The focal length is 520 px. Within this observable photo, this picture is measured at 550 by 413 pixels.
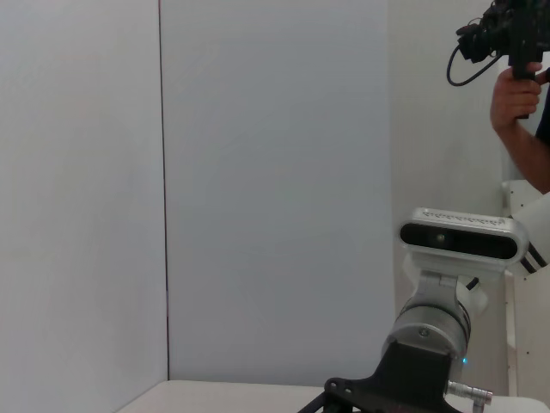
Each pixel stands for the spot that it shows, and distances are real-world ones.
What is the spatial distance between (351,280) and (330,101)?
29.4 centimetres

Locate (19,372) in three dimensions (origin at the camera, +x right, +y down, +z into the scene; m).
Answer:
(-0.261, 0.171, 0.552)

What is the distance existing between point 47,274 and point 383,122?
549mm

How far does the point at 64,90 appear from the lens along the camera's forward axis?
24.64 inches

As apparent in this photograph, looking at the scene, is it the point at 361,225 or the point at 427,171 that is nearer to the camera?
the point at 361,225

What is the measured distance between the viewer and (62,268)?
2.033 feet

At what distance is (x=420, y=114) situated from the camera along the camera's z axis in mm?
1638

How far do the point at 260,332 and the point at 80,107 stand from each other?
452 mm

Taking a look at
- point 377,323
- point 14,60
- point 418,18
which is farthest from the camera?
point 418,18

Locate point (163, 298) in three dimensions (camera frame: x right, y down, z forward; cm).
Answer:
(-17.8, 15.2, 88.5)

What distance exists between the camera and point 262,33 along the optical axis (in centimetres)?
86.3

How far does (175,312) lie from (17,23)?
517mm

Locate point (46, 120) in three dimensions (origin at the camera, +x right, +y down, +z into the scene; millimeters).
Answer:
(-250, -99, 593)

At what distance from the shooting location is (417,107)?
163.5cm

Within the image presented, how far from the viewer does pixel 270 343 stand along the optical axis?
0.869m

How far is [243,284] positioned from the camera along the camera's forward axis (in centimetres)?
87.3

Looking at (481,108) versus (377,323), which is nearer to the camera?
(377,323)

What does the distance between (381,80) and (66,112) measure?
0.483 meters

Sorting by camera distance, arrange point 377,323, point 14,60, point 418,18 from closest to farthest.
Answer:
1. point 14,60
2. point 377,323
3. point 418,18

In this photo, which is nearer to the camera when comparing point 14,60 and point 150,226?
point 14,60

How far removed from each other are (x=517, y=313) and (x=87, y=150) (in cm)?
142.9

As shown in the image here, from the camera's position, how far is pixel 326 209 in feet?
2.797

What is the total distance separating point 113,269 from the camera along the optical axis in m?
0.731
